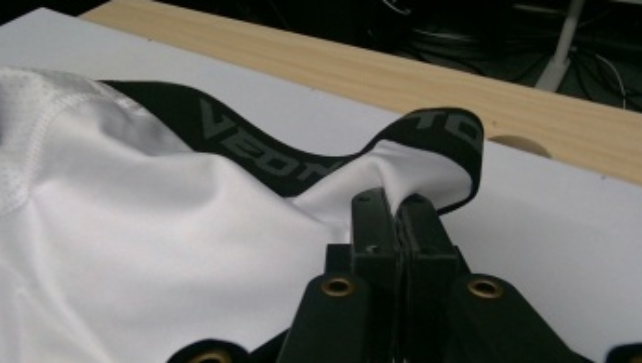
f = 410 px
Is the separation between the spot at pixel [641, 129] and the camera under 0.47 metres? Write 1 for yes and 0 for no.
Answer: 1
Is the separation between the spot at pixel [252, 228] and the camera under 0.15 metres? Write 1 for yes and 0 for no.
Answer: 1
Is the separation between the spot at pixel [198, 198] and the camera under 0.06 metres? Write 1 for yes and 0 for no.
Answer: 0
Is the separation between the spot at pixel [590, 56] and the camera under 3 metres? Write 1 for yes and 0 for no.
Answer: 1
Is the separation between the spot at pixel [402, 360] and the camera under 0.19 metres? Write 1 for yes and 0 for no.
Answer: 1
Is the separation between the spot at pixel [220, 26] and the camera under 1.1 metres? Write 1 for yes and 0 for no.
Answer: 1
